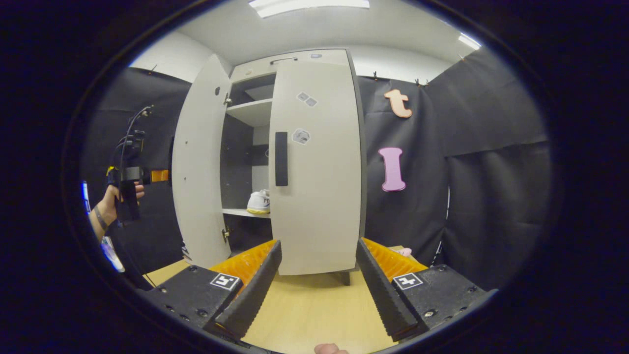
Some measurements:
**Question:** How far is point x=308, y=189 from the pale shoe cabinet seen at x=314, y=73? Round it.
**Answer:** About 17 in.

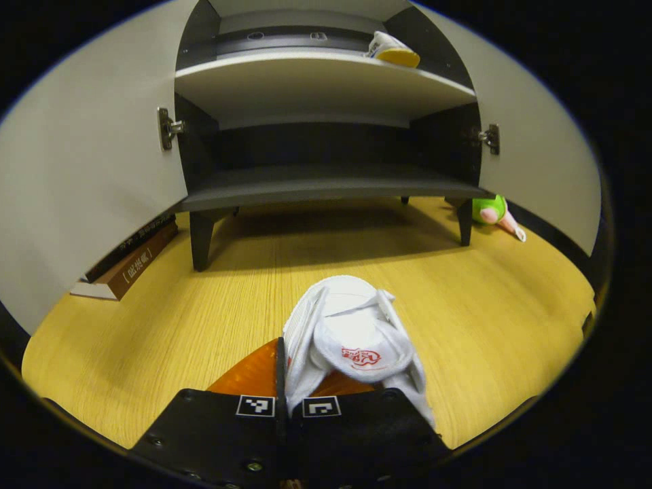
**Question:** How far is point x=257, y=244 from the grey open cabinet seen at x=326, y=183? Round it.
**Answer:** About 7 in.

